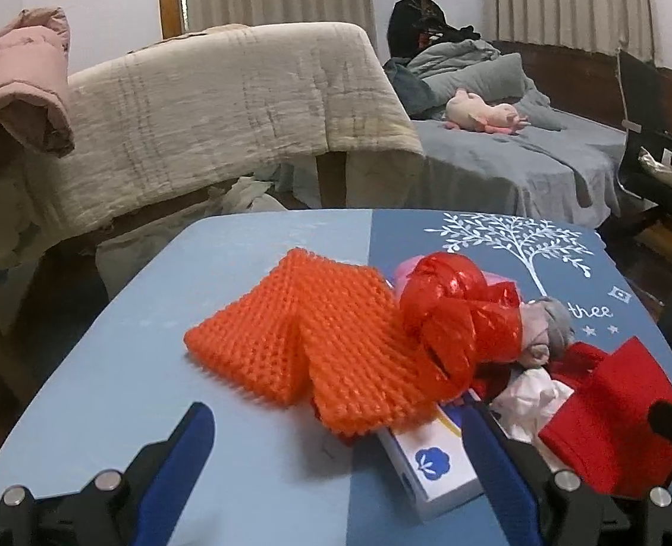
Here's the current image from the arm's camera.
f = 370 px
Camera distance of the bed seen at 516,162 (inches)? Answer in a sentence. The bed seen at 516,162 lies at roughly 34.7 in from the camera.
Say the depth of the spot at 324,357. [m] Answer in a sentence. The spot at 324,357 sits 0.186 m from the camera.
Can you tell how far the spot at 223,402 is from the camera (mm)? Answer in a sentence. Looking through the camera, the spot at 223,402 is about 230 mm away.
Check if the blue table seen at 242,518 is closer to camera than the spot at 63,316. yes
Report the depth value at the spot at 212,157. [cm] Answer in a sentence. The spot at 212,157 lies at roughly 58.9 cm from the camera.
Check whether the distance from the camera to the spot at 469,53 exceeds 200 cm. no
